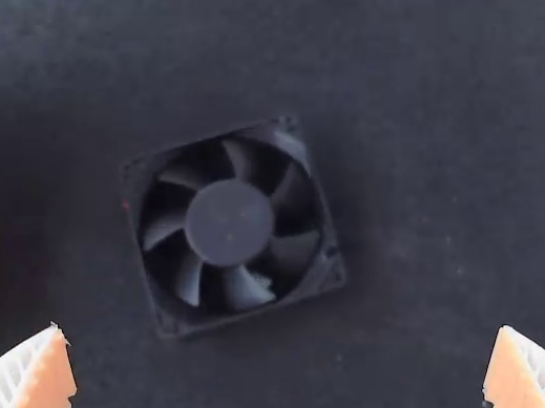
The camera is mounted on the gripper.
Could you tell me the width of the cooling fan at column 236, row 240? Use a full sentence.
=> Measured across, the cooling fan at column 236, row 240 comes to 0.092m.
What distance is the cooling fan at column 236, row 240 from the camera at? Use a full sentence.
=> The cooling fan at column 236, row 240 appears at a camera distance of 0.275m.
